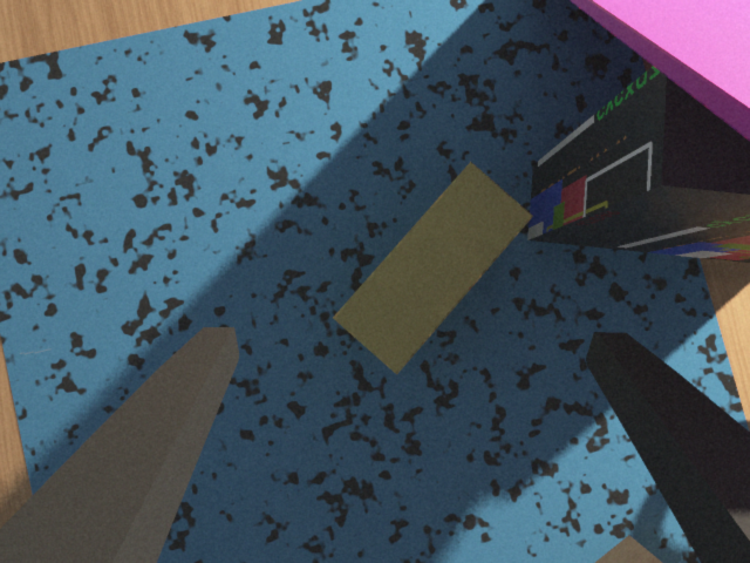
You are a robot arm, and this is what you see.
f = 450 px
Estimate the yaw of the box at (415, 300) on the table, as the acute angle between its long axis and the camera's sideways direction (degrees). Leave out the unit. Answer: 49
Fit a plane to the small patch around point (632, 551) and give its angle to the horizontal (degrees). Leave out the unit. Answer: 90
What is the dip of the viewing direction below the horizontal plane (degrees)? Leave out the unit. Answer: 86
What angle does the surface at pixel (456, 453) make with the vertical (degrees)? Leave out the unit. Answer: 90
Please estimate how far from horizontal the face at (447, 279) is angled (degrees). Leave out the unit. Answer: 0
